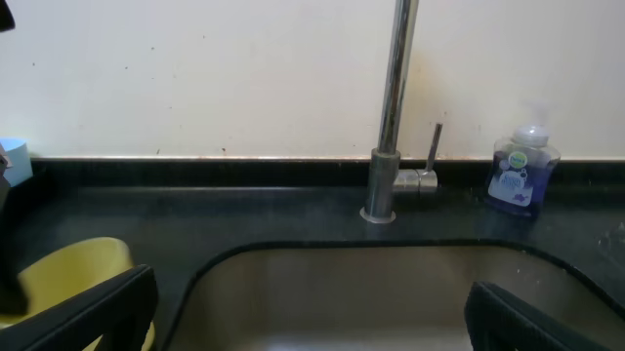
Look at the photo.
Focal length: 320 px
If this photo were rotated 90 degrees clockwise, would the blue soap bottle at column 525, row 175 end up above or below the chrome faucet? Below
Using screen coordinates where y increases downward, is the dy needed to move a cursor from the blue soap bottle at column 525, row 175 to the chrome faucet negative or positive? Negative
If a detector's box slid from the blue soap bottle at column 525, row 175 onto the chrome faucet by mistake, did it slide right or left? Left
